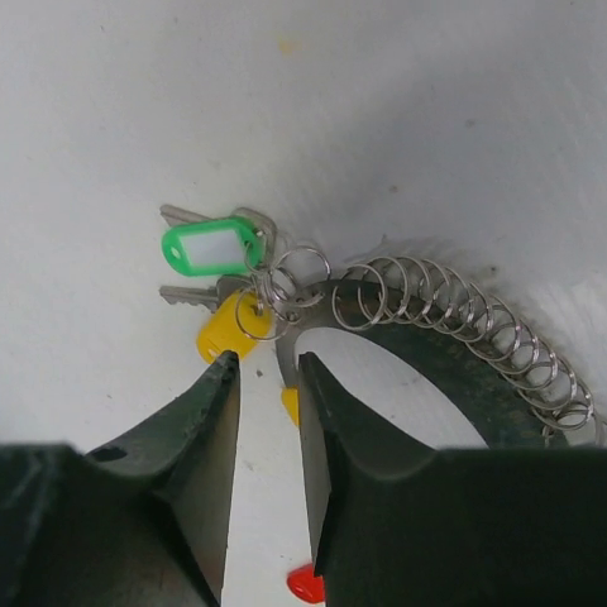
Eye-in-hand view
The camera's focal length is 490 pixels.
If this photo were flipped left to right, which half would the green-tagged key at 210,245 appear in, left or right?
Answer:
Right
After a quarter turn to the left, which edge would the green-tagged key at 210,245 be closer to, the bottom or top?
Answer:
Bottom
